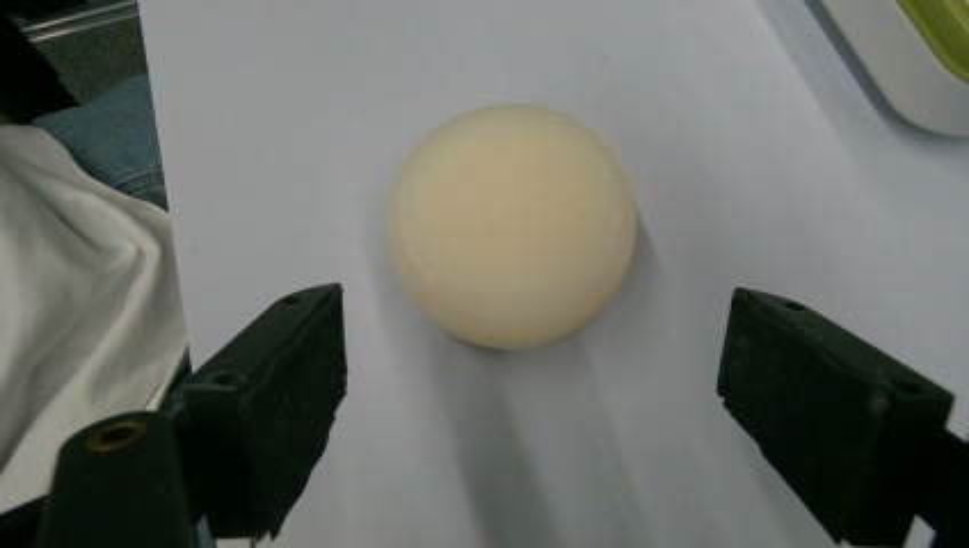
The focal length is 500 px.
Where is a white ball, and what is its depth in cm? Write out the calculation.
Position in the image: (513, 211)
Endpoints: (389, 227), (634, 227)
Span in pixels = 634 − 389 = 245 px
True span ≈ 6.2 cm
Depth = focal length × true span ÷ span in pixels = 500 × 6.2 ÷ 245 = 12.7 cm
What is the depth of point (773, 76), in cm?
17.0
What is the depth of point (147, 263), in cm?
25.3
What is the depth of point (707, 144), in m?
0.164
